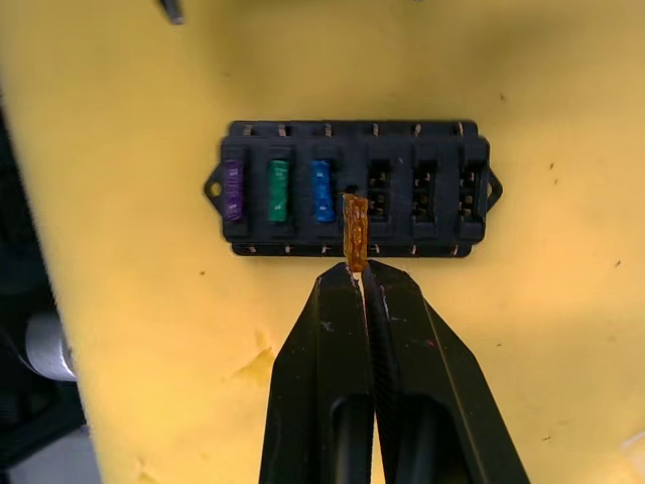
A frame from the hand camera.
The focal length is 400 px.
Camera-to-point (x=30, y=154) range? Roughly is fine.
Maybe 16 centimetres.
Could you check if point (x=286, y=97) is closer to the camera than 6.6 centimetres? True or false?
false
Report the depth value at point (x=305, y=67). Roughly is fine.
Close to 14 centimetres.
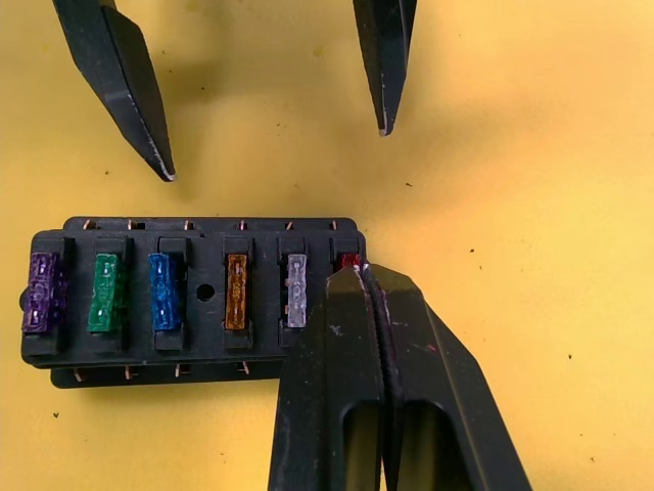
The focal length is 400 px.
Camera-to-point (x=631, y=389) range? Roughly is fine.
Maybe 14 centimetres.
Could you check if point (x=106, y=237) is closer to the camera than 20 centimetres? True or false?
true
Report the depth value at point (x=405, y=292). Roughly is fine.
Close to 8 centimetres.
